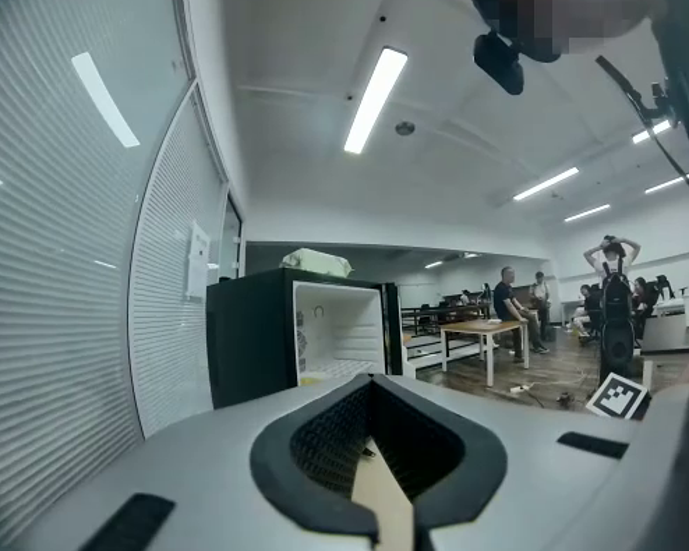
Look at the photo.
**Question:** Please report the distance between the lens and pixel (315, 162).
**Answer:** 3.26 metres

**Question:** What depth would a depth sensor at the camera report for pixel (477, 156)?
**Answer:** 3.07 metres

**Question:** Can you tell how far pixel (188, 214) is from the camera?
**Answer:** 1.17 metres

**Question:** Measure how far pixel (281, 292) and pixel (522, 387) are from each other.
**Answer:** 3.01 metres

